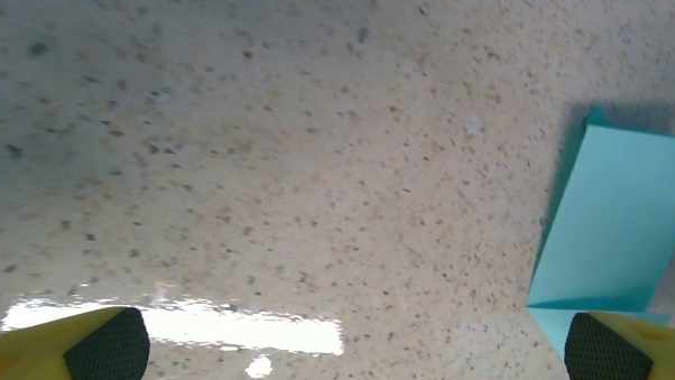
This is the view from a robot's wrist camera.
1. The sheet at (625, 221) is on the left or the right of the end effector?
right
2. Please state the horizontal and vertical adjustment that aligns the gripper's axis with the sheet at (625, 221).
147 mm to the right and 60 mm down
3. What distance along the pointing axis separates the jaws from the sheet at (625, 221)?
134 mm
